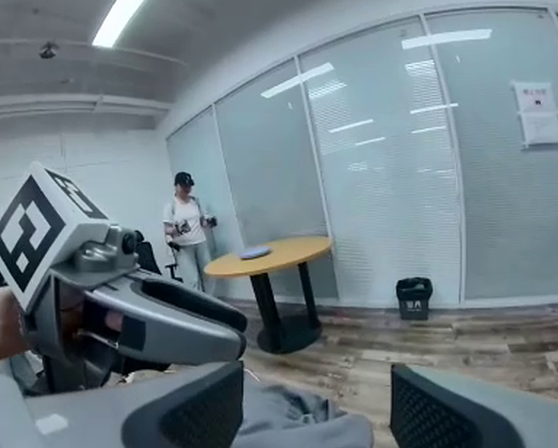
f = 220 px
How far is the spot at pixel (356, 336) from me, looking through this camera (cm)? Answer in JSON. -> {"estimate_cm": 143.2}
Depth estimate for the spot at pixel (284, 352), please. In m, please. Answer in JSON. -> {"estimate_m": 1.460}
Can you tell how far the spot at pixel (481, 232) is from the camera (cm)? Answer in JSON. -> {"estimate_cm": 119.3}
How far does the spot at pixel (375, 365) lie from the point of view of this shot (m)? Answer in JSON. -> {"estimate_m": 1.081}
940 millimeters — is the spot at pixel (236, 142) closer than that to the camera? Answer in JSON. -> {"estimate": false}
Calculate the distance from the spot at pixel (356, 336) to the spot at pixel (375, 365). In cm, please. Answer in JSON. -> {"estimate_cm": 35.2}
